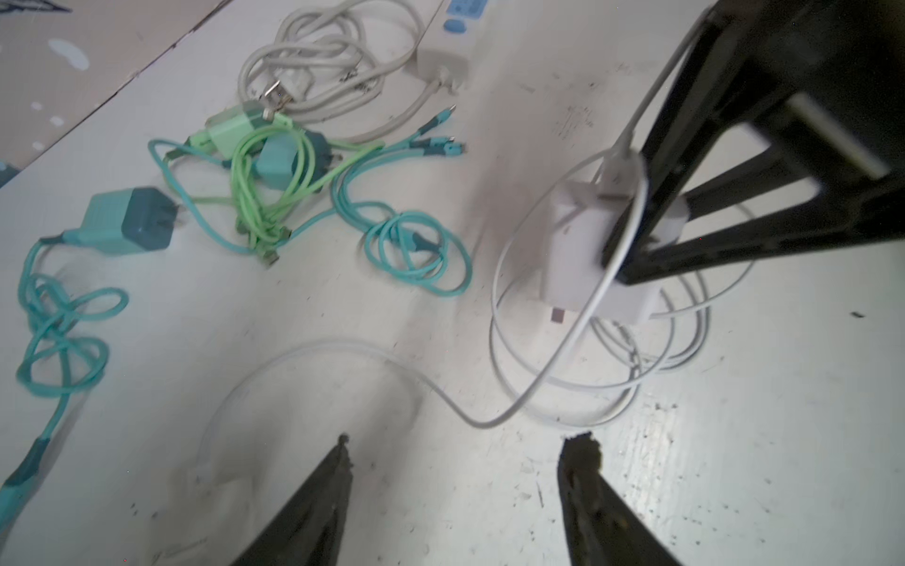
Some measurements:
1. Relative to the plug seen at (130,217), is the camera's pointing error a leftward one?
no
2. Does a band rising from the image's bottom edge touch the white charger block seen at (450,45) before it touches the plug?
no
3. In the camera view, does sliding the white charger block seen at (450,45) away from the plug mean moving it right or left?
right
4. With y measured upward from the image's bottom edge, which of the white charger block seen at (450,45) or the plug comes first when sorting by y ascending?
the plug
